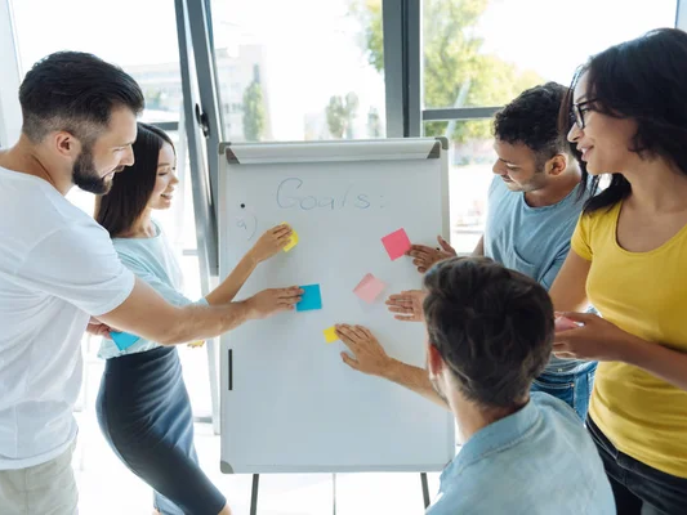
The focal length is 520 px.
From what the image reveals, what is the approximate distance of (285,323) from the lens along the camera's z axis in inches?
63.7

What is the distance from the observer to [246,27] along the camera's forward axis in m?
2.32

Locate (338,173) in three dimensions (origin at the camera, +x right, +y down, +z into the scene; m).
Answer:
(-0.02, -0.27, 1.64)

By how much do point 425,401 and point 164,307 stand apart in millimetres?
829

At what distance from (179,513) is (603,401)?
152cm

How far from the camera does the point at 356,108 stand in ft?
7.75

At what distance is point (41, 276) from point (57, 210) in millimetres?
139

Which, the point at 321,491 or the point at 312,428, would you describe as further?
the point at 321,491

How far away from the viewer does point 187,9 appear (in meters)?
2.20

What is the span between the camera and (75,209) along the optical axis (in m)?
1.14

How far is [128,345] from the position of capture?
60.9 inches

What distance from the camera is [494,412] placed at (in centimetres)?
82

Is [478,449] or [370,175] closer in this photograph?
[478,449]

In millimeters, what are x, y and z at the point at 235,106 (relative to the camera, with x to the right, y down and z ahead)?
(-504, -706, 2434)

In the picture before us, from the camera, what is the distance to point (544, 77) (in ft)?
7.25

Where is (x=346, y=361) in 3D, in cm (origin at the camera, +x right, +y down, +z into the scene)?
(1, 32, 160)

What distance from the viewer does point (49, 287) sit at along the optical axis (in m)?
1.09

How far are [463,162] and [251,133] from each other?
1002 mm

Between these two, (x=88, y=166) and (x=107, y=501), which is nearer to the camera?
(x=88, y=166)

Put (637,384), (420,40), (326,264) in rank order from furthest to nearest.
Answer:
(420,40), (326,264), (637,384)

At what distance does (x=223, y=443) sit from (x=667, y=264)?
1303 mm

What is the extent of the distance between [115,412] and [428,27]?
6.19ft

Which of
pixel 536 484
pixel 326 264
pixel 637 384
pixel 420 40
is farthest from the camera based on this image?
pixel 420 40
